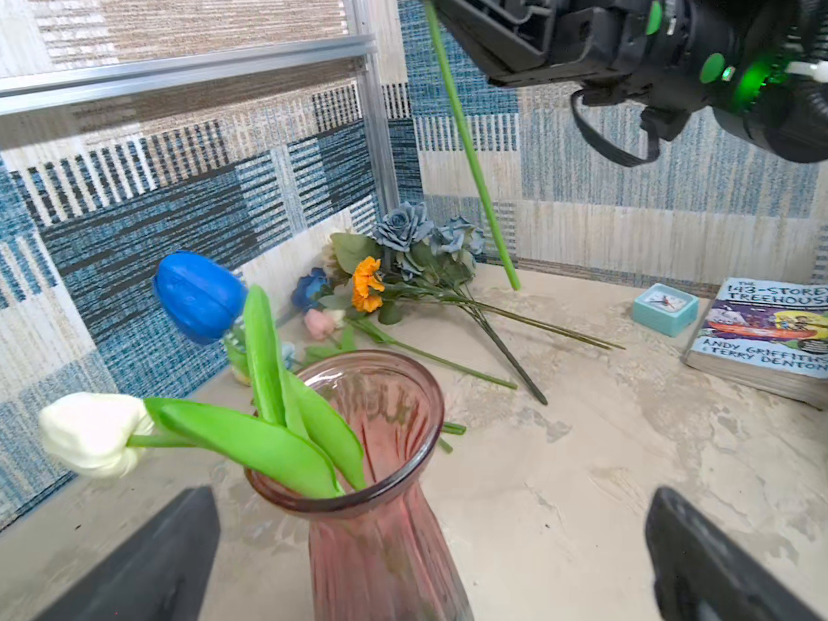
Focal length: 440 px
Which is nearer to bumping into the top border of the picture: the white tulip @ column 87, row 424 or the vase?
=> The white tulip
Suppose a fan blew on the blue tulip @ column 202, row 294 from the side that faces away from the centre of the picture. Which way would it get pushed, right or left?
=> Right
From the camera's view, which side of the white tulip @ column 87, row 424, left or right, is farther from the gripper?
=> Left
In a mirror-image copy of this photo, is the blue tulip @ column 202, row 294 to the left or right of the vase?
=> Right
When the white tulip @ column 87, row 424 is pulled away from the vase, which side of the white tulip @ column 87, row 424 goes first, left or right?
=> Left
